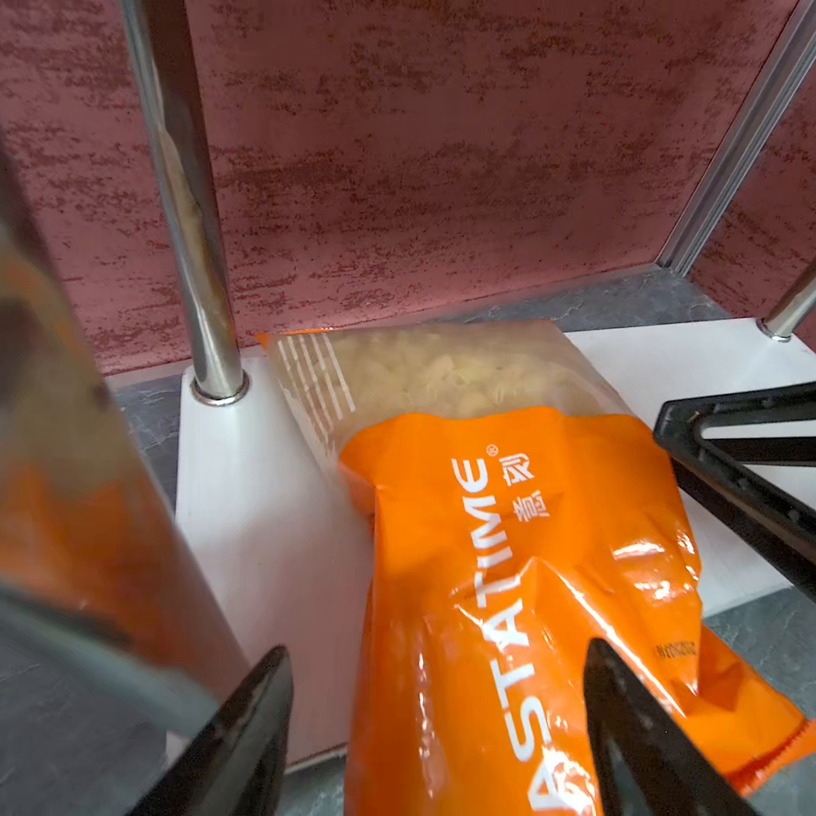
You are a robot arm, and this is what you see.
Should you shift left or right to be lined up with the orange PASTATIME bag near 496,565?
right
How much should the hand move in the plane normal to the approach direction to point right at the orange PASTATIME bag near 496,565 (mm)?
right 22 mm and down 32 mm
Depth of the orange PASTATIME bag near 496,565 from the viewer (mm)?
~162 mm
